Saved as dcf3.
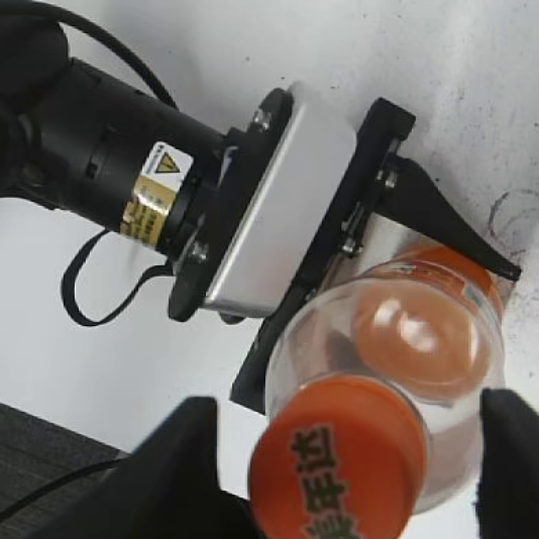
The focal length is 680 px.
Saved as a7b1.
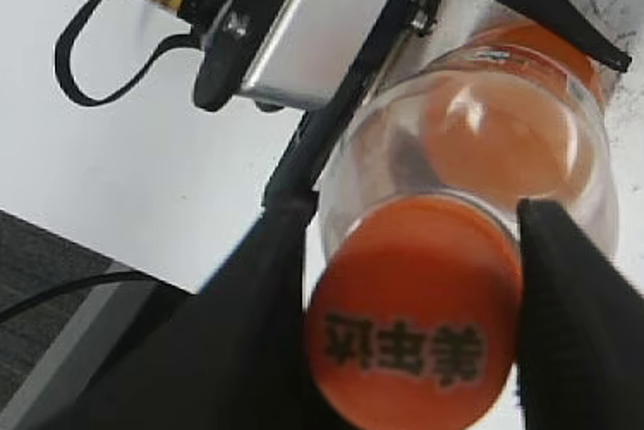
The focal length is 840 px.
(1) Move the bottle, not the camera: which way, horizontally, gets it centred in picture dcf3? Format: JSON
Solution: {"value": "left"}
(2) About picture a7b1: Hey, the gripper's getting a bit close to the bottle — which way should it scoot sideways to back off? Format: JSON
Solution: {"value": "left"}
